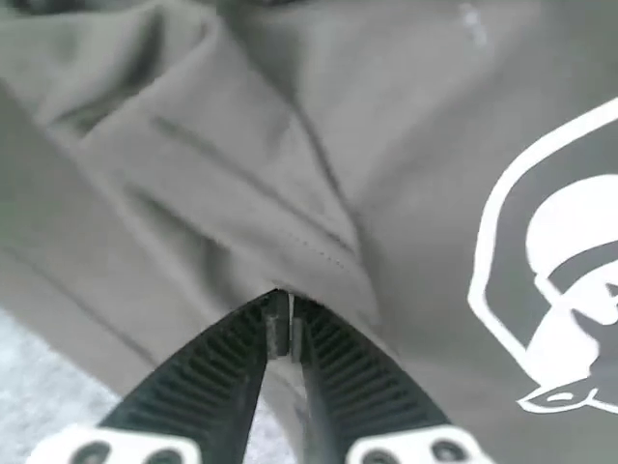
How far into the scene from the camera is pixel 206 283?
13.2cm

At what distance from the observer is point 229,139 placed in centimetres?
11.4

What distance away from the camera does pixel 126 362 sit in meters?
0.153

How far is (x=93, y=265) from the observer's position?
13.5 cm

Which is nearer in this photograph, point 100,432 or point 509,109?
point 100,432

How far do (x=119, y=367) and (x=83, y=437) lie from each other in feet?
0.296

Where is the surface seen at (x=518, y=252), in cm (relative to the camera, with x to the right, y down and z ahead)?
(5.7, 0.6, 12.5)

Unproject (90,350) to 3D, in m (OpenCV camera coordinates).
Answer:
(-0.079, 0.041, 0.151)

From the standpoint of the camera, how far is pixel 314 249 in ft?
0.405

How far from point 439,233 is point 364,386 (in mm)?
50

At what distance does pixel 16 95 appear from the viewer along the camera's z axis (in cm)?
11.0

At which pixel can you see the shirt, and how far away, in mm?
(290, 174), 117 mm

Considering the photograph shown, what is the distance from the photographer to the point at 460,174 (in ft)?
0.375

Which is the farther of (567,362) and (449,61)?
(567,362)

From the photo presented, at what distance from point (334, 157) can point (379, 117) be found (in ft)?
0.050

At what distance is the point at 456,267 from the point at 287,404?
0.079 m

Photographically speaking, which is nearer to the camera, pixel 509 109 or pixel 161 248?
pixel 509 109

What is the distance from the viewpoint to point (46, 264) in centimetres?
13.5
